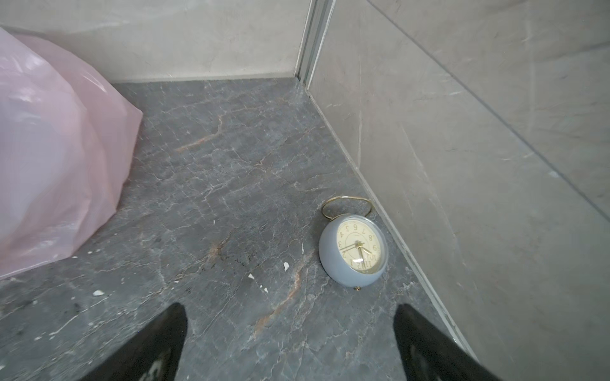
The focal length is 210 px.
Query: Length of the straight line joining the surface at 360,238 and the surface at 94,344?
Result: 30.4 centimetres
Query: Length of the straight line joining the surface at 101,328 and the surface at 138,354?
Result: 22.6 centimetres
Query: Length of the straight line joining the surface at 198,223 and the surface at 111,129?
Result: 14.6 centimetres
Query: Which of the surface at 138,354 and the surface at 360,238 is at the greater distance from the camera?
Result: the surface at 360,238
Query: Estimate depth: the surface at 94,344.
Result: 20.9 centimetres
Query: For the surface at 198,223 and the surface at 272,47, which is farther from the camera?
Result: the surface at 272,47
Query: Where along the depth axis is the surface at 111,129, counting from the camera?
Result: 25.7 centimetres
